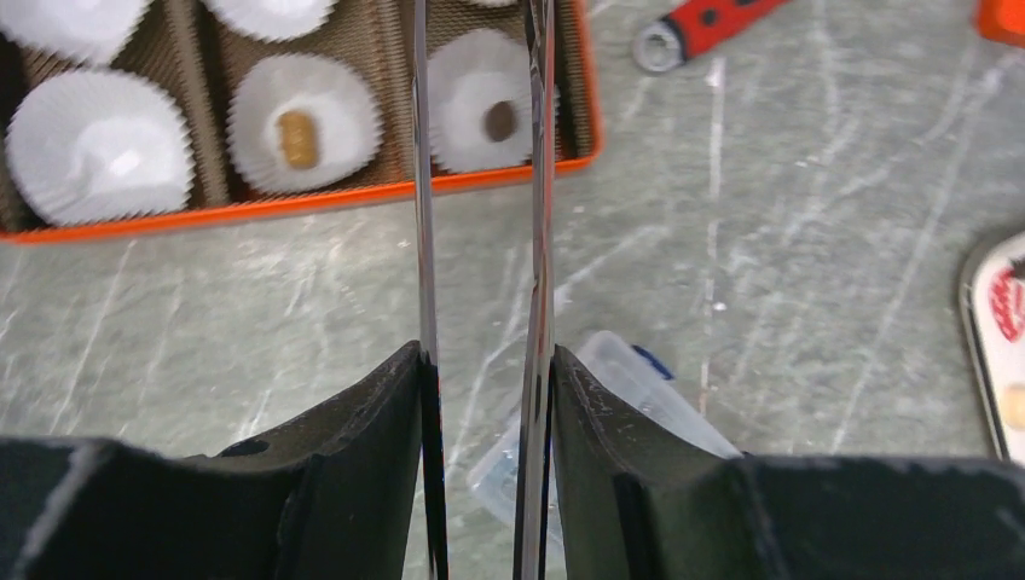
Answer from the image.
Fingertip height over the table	20.1 centimeters
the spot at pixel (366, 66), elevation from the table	2.3 centimeters
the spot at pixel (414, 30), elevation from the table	3.4 centimeters
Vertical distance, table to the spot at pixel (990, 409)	1.6 centimeters
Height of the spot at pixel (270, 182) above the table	2.0 centimeters
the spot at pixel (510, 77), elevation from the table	1.7 centimeters
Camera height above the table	34.7 centimeters
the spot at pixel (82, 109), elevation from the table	1.6 centimeters
